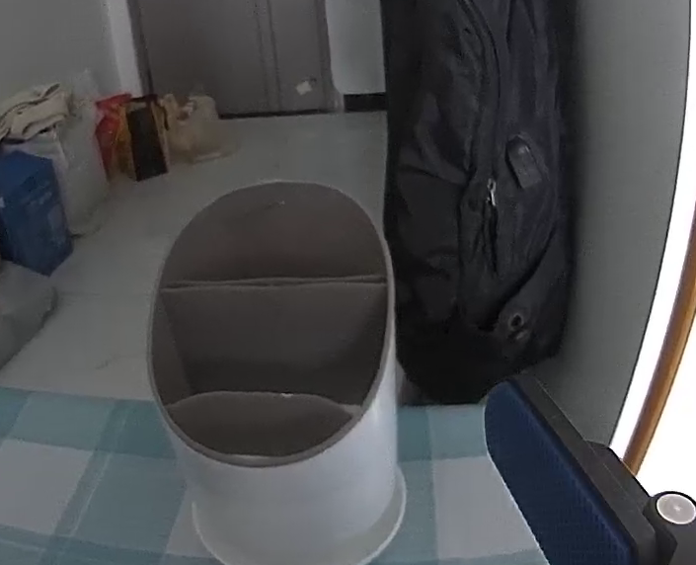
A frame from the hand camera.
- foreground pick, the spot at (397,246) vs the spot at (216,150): the spot at (397,246)
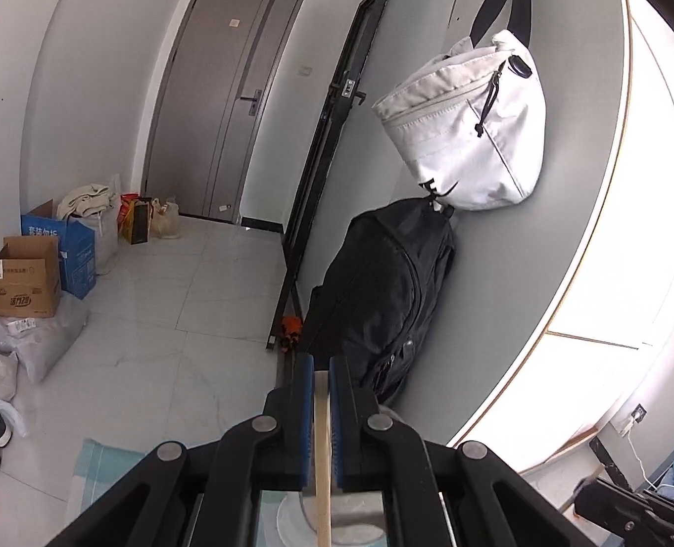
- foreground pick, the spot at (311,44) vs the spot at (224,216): the spot at (311,44)
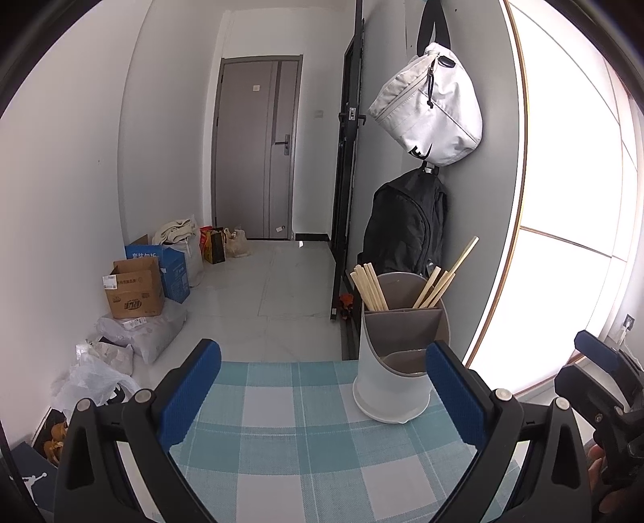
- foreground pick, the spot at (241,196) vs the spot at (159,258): the spot at (159,258)
